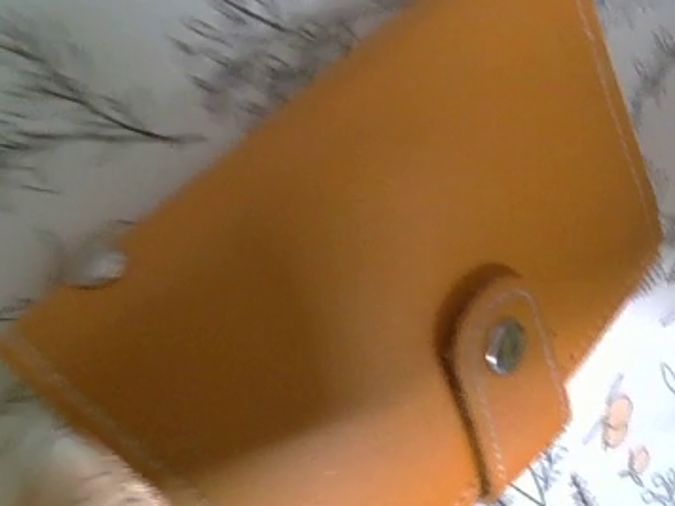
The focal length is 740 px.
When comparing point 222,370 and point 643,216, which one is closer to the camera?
point 222,370

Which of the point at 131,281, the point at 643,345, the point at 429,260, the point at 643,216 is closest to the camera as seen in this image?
the point at 131,281

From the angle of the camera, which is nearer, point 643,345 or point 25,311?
point 25,311

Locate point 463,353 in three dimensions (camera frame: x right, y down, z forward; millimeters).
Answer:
(21, 16, 119)

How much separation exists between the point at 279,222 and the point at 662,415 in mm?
135

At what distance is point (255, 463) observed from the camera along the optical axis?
0.349 ft

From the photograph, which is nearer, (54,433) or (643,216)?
(54,433)

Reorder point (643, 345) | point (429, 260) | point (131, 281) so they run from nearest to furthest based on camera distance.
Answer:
1. point (131, 281)
2. point (429, 260)
3. point (643, 345)

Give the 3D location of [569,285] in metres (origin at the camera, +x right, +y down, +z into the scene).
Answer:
(0.044, 0.006, 0.136)

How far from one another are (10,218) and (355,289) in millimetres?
46

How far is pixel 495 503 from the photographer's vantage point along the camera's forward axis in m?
0.156

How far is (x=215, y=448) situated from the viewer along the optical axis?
4.06 inches

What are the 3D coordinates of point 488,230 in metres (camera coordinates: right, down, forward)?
(0.025, -0.004, 0.122)

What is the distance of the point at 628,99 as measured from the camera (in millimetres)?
157

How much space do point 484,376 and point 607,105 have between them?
0.056 m

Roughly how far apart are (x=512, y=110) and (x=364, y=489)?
0.219ft

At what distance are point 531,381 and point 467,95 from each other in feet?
0.169

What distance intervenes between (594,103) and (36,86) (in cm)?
9.1

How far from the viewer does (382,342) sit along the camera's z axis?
0.373 feet

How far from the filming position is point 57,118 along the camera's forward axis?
0.099 m

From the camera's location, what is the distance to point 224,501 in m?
0.105

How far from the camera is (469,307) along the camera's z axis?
0.390 feet

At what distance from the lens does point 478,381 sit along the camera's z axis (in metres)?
0.122
